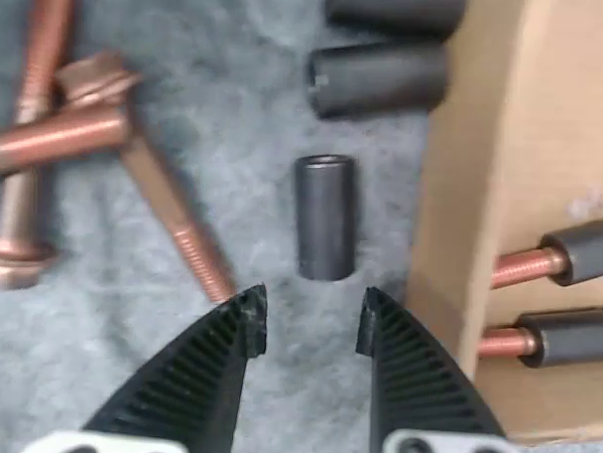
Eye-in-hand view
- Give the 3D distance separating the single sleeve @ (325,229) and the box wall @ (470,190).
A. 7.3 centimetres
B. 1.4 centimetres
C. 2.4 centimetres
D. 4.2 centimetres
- D. 4.2 centimetres
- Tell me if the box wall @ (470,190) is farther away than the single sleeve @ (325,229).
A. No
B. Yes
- A. No
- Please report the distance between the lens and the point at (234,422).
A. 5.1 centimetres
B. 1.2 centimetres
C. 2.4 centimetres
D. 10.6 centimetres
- D. 10.6 centimetres
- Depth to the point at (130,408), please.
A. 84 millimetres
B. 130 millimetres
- A. 84 millimetres
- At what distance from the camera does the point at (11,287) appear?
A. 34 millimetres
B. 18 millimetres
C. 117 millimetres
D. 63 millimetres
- C. 117 millimetres
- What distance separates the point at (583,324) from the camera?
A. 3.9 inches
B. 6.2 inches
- B. 6.2 inches
